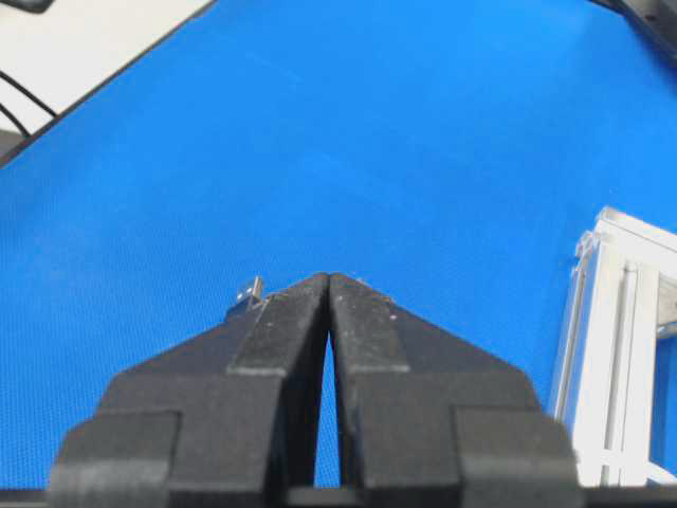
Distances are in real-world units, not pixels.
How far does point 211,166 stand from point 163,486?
269mm

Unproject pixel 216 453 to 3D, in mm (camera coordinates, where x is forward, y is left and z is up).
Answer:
(79, 13, -22)

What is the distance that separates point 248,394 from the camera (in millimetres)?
86

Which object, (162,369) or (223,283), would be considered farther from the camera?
(223,283)

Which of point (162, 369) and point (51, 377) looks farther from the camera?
point (51, 377)

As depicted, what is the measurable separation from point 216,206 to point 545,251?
0.163 meters

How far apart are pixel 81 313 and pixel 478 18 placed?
0.361m

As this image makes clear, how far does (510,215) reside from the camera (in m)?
0.355

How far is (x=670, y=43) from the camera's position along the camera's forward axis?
0.510 metres

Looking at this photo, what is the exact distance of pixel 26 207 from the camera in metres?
0.296

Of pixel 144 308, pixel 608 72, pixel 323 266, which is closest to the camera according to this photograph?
pixel 144 308

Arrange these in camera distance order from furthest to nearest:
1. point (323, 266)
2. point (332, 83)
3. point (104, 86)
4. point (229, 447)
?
point (332, 83)
point (104, 86)
point (323, 266)
point (229, 447)

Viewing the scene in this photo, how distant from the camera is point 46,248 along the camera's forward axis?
0.928 feet

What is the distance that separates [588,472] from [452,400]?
17.3 cm

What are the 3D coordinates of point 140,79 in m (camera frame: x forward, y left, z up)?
(0.369, 0.104, 0.099)

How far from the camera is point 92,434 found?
8.0cm

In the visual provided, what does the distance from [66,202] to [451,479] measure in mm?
264

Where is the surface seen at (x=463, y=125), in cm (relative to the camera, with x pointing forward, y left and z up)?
(40.1, -7.6, 8.1)

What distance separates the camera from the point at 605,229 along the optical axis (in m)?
0.327

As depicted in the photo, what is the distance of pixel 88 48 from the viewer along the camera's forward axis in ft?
1.342

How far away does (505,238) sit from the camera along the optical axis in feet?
1.120

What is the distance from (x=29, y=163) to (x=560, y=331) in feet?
0.828

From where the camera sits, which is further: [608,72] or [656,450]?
[608,72]
